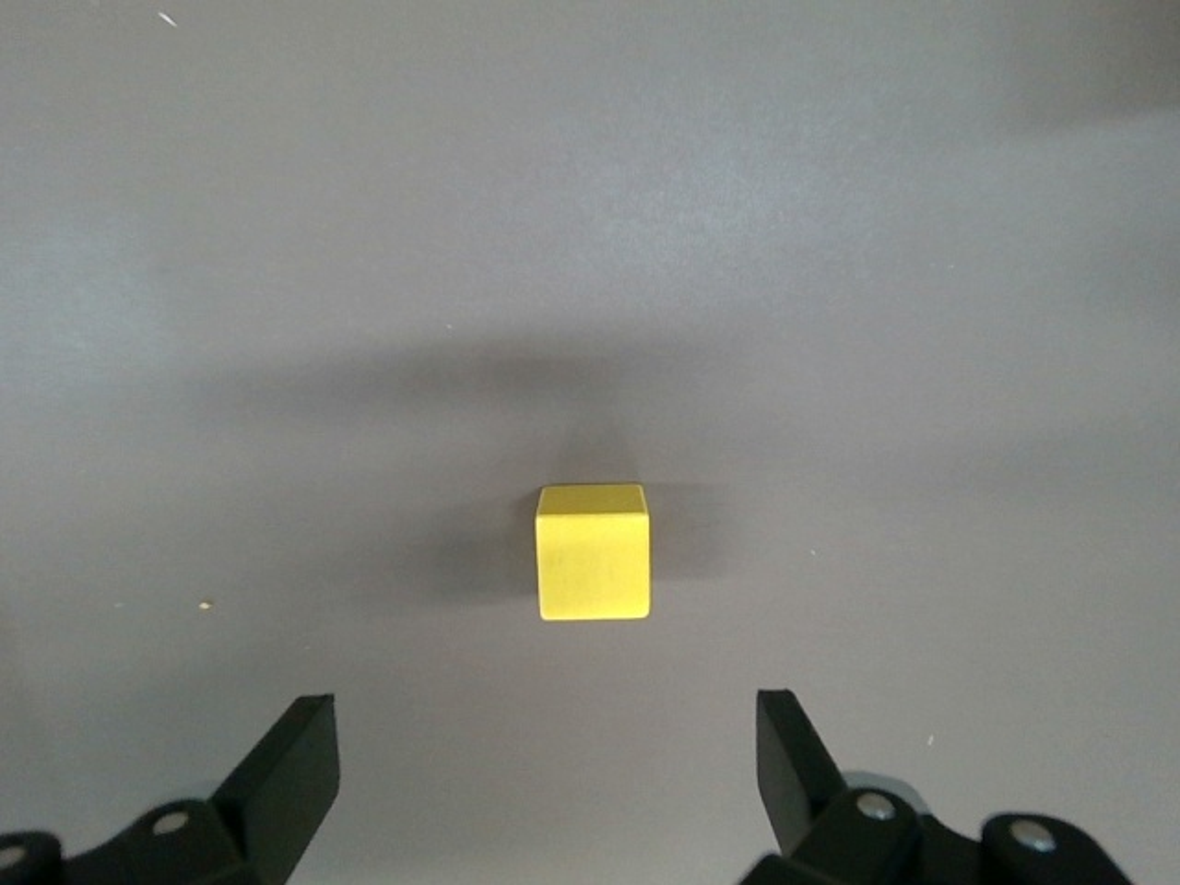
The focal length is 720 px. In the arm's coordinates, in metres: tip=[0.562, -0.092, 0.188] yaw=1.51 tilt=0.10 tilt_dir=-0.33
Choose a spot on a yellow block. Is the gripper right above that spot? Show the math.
Yellow block: at (592, 554)
Spot straight below the gripper: (574, 515)
Offset right in the picture ≈ 0.008 m
Offset up in the picture ≈ -0.017 m
Picture right, in the arm's axes = (cos(yaw), sin(yaw)) = (cos(1.51), sin(1.51)) = (0.061, 0.998)
Picture up, in the arm's axes = (-sin(yaw), cos(yaw)) = (-0.998, 0.061)
Move = offset right × picture right + offset up × picture up = 0.008 × (0.061, 0.998) + (-0.017) × (-0.998, 0.061) = (0.017, 0.007) m
New position = tip + move = (0.562, -0.092) + (0.017, 0.007) = (0.579, -0.085) m
Length of the move = √(0.017² + 0.007²) = 0.018 m
Lined up (within 0.02 m)? 0.018 < 0.02, so yes
